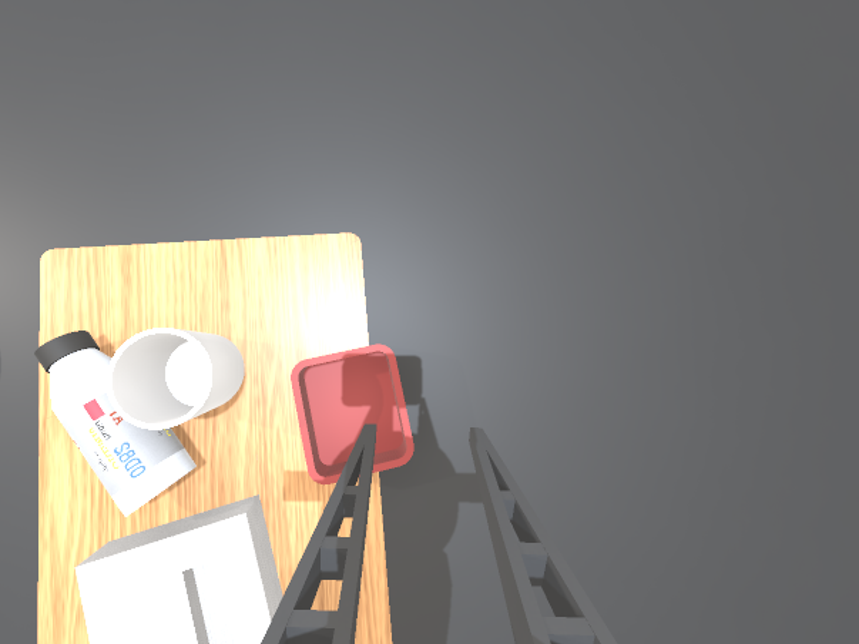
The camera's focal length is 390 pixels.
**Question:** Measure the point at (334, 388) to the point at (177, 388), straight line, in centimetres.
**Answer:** Approximately 11.0 cm.

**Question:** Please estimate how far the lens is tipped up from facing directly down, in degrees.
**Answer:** Approximately 10°.

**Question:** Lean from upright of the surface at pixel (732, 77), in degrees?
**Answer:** Approximately 90°.

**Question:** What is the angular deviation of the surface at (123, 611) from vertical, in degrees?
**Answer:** Approximately 90°.

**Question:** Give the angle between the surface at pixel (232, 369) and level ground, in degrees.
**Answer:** Approximately 89°.

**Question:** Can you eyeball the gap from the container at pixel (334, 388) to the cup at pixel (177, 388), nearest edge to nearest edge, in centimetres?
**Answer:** Approximately 3.8 cm.

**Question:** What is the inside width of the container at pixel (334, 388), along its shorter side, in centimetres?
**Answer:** Approximately 6.3 cm.

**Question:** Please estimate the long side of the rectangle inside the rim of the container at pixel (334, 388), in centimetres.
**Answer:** Approximately 7.4 cm.

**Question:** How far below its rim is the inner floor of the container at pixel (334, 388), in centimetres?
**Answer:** Approximately 2.6 cm.

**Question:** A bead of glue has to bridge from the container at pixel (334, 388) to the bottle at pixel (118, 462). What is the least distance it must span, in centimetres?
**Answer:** Approximately 7.3 cm.

